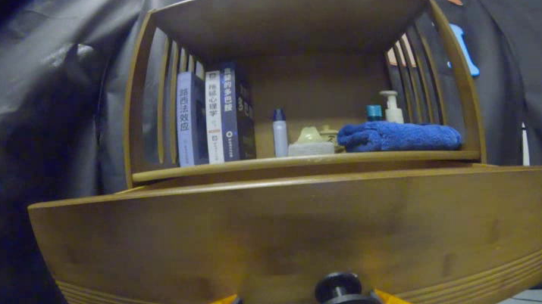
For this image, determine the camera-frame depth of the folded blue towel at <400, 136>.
The camera is 32.5 cm from the folded blue towel at <400, 136>.
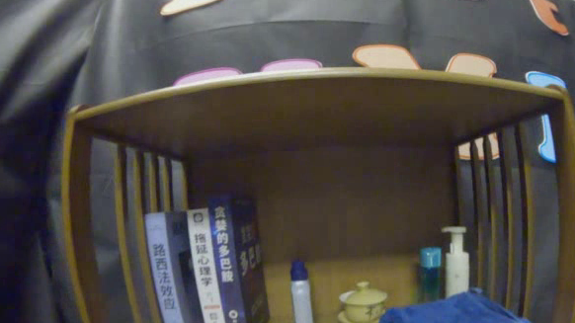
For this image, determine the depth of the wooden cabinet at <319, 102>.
The camera is 37.3 cm from the wooden cabinet at <319, 102>.
